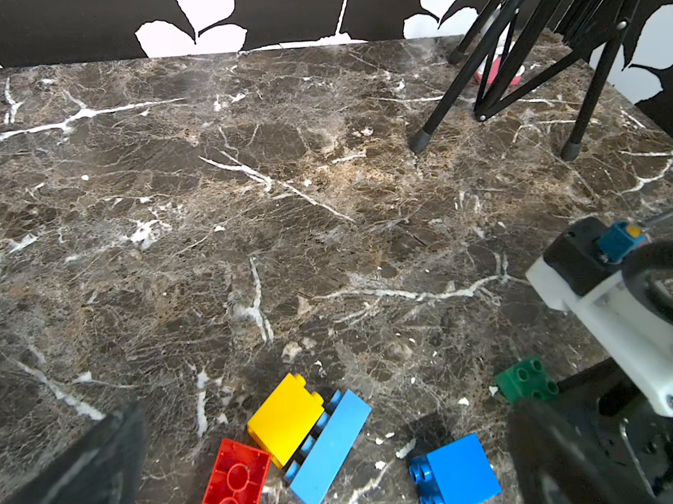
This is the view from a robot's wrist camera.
**During a left-to-right gripper sweep in the camera's view, is the blue brick at pixel (452, 473) reached before or after the gripper's present spot?**
after

**A sideways reach starts at the blue brick at pixel (452, 473) and ends at the small red plastic brick at pixel (240, 469). Which image direction is that, right or left?**
left

